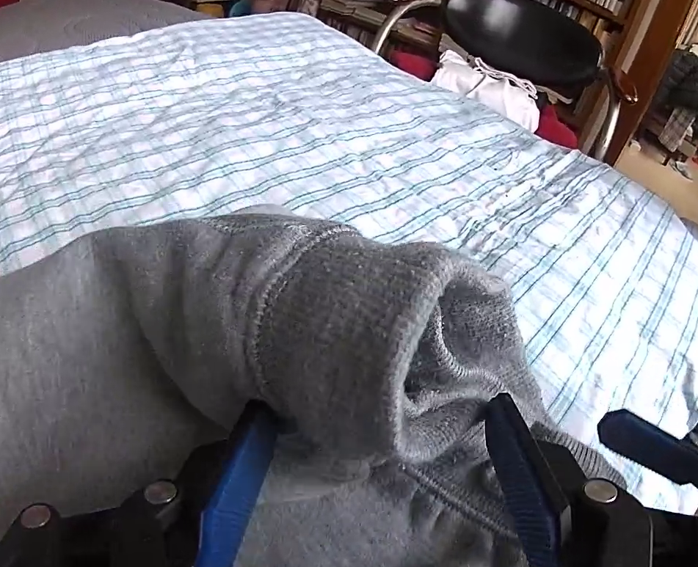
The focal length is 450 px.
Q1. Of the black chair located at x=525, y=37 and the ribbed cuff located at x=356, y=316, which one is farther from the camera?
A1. The black chair.

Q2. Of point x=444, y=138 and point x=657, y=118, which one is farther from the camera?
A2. Point x=657, y=118.

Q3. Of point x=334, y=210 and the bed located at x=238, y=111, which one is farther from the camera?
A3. The bed located at x=238, y=111.

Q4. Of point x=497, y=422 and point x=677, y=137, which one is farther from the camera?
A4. Point x=677, y=137.

